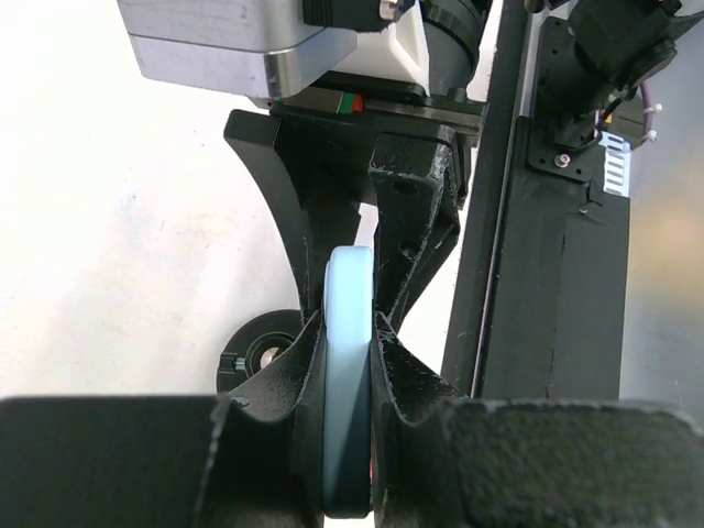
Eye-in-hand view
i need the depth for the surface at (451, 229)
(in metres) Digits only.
0.205
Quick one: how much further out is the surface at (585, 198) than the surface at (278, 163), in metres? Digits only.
0.285
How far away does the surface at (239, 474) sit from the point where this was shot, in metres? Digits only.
0.042
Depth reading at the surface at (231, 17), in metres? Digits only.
0.085
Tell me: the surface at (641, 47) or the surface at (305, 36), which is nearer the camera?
surface at (305, 36)
